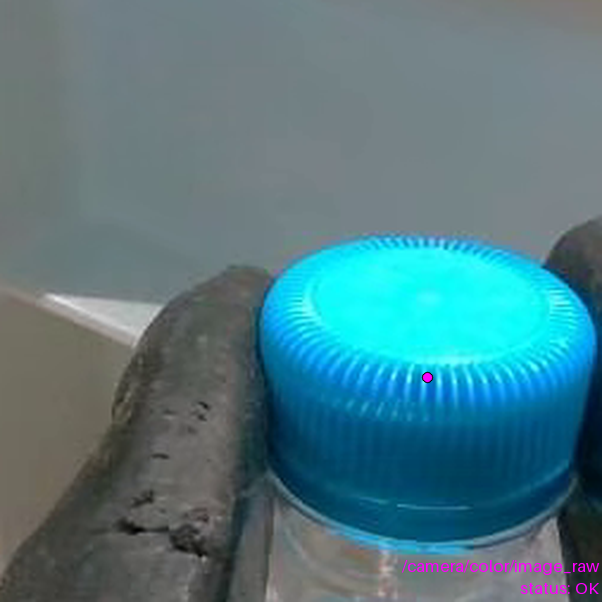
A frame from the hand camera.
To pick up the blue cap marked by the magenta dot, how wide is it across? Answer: The width of the blue cap marked by the magenta dot is 1.1 inches.
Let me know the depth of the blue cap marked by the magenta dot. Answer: The blue cap marked by the magenta dot has a depth from the camera of 2.9 inches.
